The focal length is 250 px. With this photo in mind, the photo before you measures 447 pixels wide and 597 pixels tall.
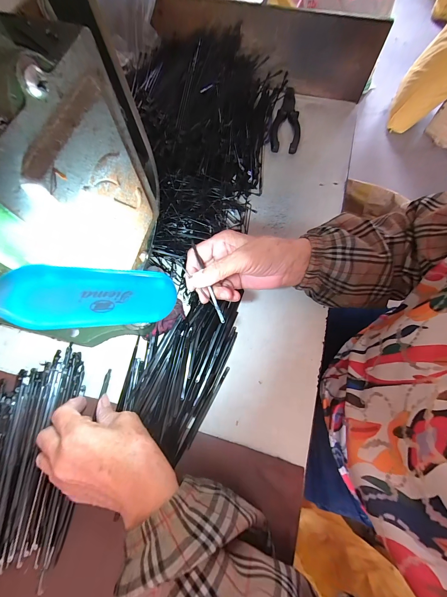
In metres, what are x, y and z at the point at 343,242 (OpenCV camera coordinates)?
(0.136, -0.063, 0.283)

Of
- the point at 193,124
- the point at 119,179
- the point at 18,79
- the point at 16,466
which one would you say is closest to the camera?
the point at 18,79

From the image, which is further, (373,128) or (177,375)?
(373,128)

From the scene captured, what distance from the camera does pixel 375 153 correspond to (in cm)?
155.1

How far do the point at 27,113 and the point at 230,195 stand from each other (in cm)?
33.2

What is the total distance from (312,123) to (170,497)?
1.987 feet

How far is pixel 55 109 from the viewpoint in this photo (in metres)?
0.103

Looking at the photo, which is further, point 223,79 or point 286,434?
point 223,79

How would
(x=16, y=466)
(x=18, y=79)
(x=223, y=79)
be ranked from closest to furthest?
(x=18, y=79)
(x=16, y=466)
(x=223, y=79)

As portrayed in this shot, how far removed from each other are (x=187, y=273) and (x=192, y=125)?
24.0cm

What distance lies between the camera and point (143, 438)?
0.767 ft

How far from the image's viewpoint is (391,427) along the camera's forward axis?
25.9 centimetres

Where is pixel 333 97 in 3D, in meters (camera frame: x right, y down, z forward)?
(0.215, -0.393, 0.491)

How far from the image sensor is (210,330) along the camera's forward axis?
32.1 centimetres

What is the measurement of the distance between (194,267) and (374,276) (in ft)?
0.699

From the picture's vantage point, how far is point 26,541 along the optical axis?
25.1 centimetres

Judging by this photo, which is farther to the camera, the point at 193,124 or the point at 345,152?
the point at 345,152

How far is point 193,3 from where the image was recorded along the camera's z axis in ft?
1.378

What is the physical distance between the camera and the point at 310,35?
16.68 inches

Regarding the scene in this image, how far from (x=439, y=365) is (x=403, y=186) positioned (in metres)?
1.915

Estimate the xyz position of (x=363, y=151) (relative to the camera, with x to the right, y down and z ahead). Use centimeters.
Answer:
(85.8, -89.9, 153.6)

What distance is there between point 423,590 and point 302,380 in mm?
173

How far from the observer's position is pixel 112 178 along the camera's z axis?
0.140 meters
